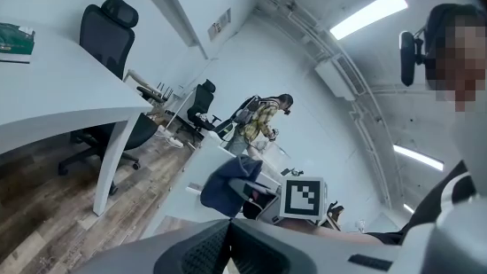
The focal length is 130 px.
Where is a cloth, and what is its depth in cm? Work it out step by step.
Location: (216, 196)
Opposite edges: (216, 208), (244, 155)
Size in the image = √((244 - 216)² + (208 - 155)²) = 60 px
True size ≈ 13.9 cm
Distance from the camera = focal length · true size / size in the image = 130 · 13.9 / 60 = 30.1 cm
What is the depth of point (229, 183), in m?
0.29
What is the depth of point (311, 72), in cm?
231.6
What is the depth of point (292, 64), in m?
2.29
